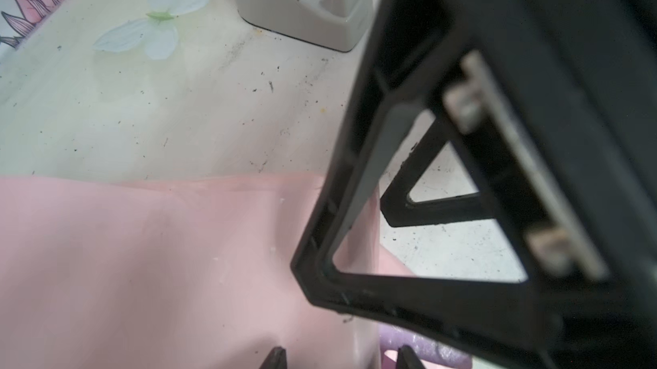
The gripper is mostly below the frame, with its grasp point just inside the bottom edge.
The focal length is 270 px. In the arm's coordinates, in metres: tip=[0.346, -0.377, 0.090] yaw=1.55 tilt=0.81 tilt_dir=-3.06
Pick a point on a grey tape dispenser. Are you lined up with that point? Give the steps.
Grey tape dispenser: at (321, 15)
Spot straight below the gripper: (354, 343)
Gap right in the picture ≈ -0.019 m
Gap up in the picture ≈ 0.221 m
Picture right, in the arm's axes = (cos(yaw), sin(yaw)) = (cos(1.55), sin(1.55)) = (0.021, 1.000)
Picture up, in the arm's axes = (-sin(yaw), cos(yaw)) = (-1.000, 0.021)
Move = gap right × picture right + gap up × picture up = -0.019 × (0.021, 1.000) + 0.221 × (-1.000, 0.021) = (-0.221, -0.014) m
Target = tip + move = (0.346, -0.377) + (-0.221, -0.014) = (0.125, -0.391) m
Length of the move = √((-0.221)² + (-0.014)²) = 0.221 m
Lined up (within 0.02 m)? 0.221 ≥ 0.02, so no
